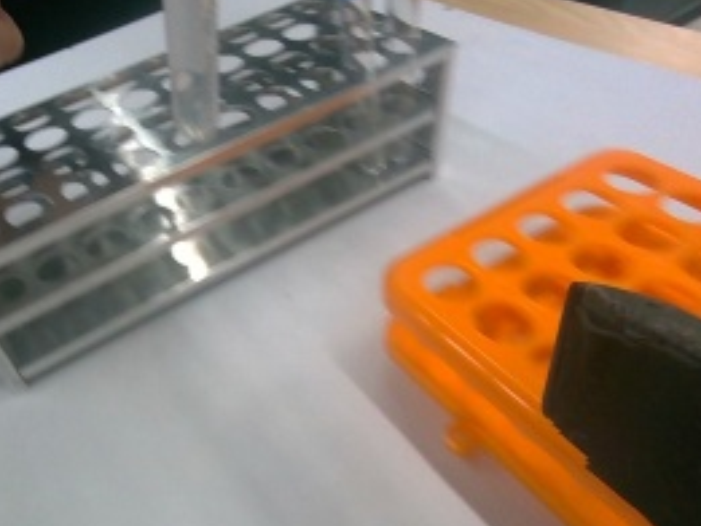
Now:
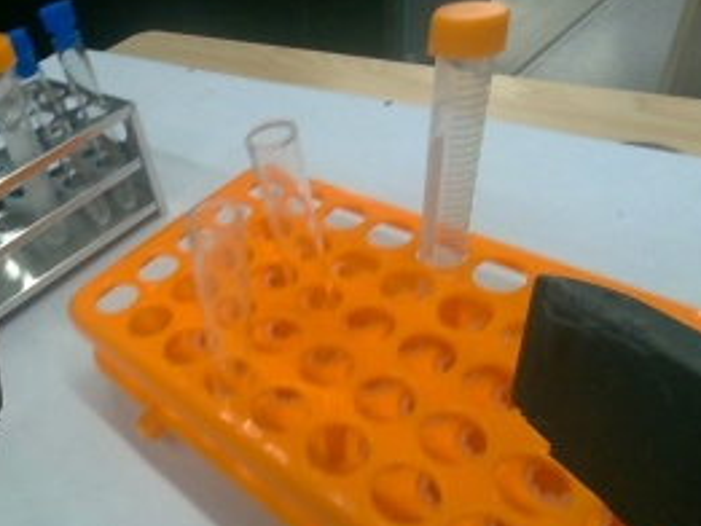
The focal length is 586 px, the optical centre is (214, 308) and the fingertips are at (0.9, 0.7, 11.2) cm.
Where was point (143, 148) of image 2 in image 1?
[443, 99]
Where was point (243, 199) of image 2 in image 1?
[599, 188]
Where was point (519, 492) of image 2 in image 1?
out of view
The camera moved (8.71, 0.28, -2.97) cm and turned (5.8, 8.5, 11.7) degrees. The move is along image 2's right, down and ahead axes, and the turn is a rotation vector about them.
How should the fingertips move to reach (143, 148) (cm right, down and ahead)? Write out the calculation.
Match in image 1: (443, 99)
Lens distortion: small
Without the rotation = (443, 99) rotated by (-5.8, -8.5, -11.7) degrees = (305, 140)
Parallax in x = 305 − 143 = 162 px
Pixels from centre = 305 − 214 = 91 px
Depth = (focal length × move right − pixels from centre × move ahead) / parallax = (586 × 8.71 − 91 × (-2.97)) / 162 = (5104.06 − (-270.27)) / 162 = 5374.33 / 162 = 33.2 cm
Right of the camera = (x − centre x) × depth / focal length = (143 − 214) × 33.2 / 586 = -4.0 cm
Down from the camera = (y − centre y) × depth / focal length = (148 − 308) × 33.2 / 586 = -9.1 cm
Offset = (right, down, depth) − fingertips = (-4.0, -9.1, 33.2) − (0.9, 0.7, 11.2) = (-4.9, -9.8, 22.0) cm
Would the fingertips close on that exact spot? no
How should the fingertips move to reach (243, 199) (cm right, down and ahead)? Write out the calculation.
Match in image 1: (599, 188)
Lens distortion: small
Without the rotation = (599, 188) rotated by (-5.8, -8.5, -11.7) degrees = (457, 195)
Parallax in x = 457 − 243 = 214 px
Pixels from centre = 457 − 214 = 243 px
Depth = (focal length × move right − pixels from centre × move ahead) / parallax = (586 × 8.71 − 243 × (-2.97)) / 214 = (5104.06 − (-721.71)) / 214 = 5825.77 / 214 = 27.2 cm
Right of the camera = (x − centre x) × depth / focal length = (243 − 214) × 27.2 / 586 = 1.3 cm
Down from the camera = (y − centre y) × depth / focal length = (199 − 308) × 27.2 / 586 = -5.1 cm
Offset = (right, down, depth) − fingertips = (1.3, -5.1, 27.2) − (0.9, 0.7, 11.2) = (0.4, -5.8, 16.0) cm
Would the fingertips close on that exact spot? no
